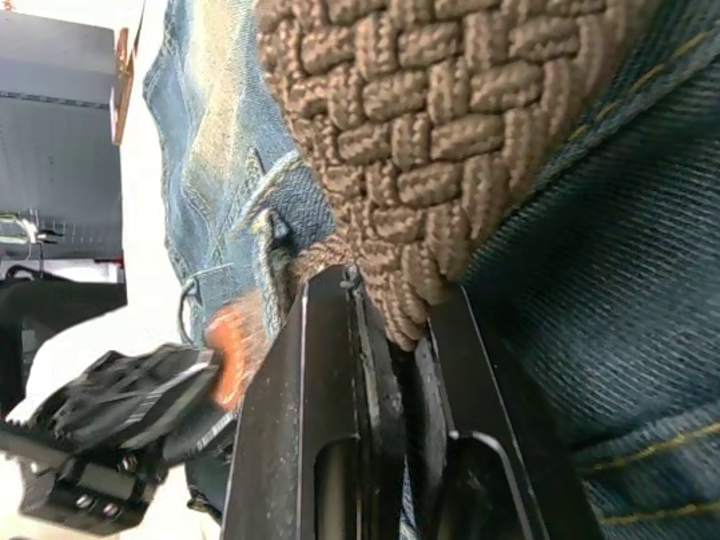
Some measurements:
The distance from the camera to the spot at pixel 396,423 comes out to 0.063m.
In camera coordinates, the spot at pixel 99,376 has a depth of 0.191m.
Seen from the camera, the spot at pixel 648,80 lies at a depth of 0.071m.
